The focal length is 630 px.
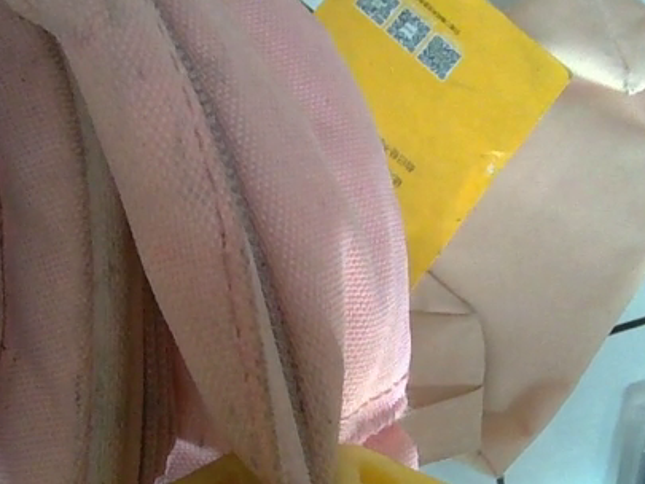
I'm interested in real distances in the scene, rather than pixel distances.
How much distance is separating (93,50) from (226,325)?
0.119 feet

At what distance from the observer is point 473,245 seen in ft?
0.89

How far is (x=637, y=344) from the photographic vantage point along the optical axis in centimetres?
32.2

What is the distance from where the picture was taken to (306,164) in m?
0.08

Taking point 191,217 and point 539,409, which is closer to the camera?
point 191,217

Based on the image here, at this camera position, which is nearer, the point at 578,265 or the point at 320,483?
the point at 320,483

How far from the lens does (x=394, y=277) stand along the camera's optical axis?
0.10 m

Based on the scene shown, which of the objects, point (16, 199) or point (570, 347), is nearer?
point (16, 199)

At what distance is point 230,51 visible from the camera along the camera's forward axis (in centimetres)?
7.5

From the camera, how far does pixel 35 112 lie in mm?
95

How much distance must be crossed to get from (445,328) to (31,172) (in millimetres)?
200

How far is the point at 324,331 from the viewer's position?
0.07m

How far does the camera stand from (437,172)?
0.24 metres

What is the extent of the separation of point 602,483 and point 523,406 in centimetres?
8.9

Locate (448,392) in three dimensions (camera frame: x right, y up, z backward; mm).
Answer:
(50, -61, -258)

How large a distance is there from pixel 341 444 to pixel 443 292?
19.1 centimetres

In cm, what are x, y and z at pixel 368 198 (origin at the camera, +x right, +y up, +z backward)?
(0.7, 0.6, -9.5)

